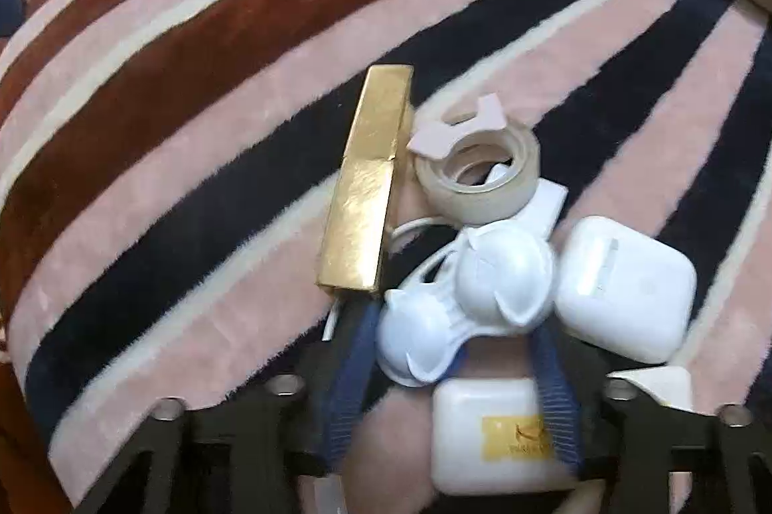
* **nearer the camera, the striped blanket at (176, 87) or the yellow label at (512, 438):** yellow label
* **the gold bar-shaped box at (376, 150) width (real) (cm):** 2
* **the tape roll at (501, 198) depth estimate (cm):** 13
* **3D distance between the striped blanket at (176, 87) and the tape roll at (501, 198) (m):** 0.15
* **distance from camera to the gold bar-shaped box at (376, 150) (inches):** 5
